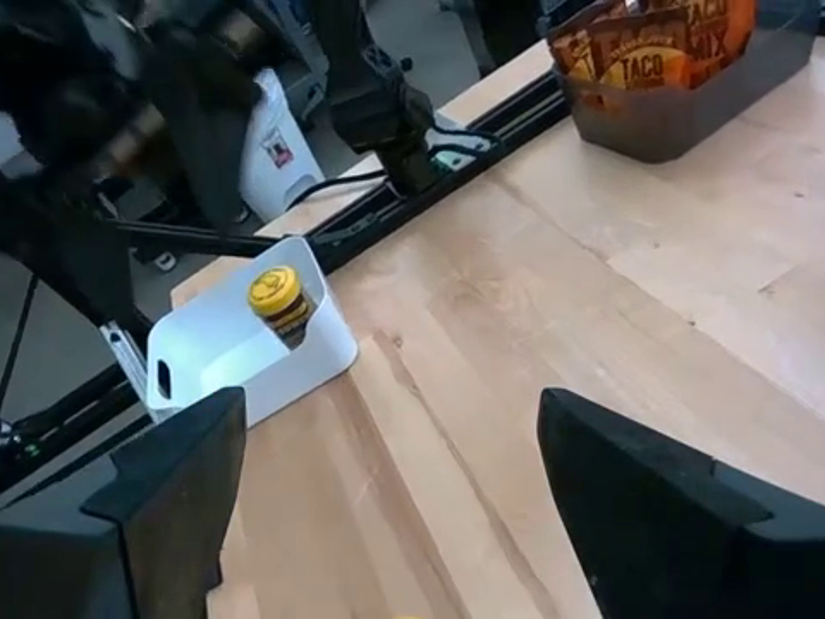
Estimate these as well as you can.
1. How far should you strafe to line up with the yellow-lidded spice jar in inches? Count right as positive.
-2.3
2. What is the distance between the camera and the yellow-lidded spice jar in inches?
18.3
